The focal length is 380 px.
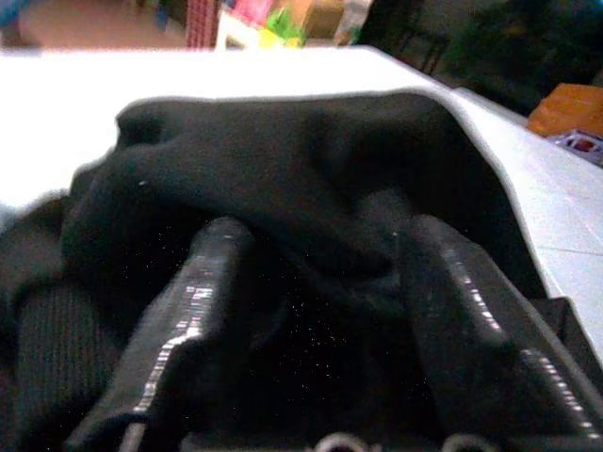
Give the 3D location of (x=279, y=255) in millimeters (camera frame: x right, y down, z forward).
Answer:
(-5, 8, 93)

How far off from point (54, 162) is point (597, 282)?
1.510 ft

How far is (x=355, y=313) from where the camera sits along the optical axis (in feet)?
0.33

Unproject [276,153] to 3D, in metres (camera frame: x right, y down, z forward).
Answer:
(-0.006, -0.018, 0.100)

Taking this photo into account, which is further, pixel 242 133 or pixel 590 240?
pixel 590 240

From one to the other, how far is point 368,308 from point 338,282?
10 millimetres

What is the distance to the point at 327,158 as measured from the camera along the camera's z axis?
0.11 metres

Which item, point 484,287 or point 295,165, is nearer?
point 484,287

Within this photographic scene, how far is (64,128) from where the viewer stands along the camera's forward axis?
28.2 cm

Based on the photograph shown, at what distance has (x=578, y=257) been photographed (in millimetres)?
376

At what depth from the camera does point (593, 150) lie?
1.22 m

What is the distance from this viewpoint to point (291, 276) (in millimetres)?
97

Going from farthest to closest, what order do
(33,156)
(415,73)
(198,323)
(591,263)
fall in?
(415,73), (591,263), (33,156), (198,323)

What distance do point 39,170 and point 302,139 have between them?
0.21m

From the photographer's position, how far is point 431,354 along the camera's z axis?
76mm

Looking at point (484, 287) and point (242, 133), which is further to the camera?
point (242, 133)

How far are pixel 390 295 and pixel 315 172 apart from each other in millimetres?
38

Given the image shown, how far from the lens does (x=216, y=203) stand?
86 mm

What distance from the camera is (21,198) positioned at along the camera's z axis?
0.22m

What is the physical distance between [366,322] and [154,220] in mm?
60

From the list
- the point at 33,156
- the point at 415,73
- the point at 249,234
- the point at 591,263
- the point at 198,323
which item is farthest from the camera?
the point at 415,73

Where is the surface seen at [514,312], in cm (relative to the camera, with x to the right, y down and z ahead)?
(3.5, 1.5, 6.2)

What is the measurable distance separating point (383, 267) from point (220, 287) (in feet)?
0.16
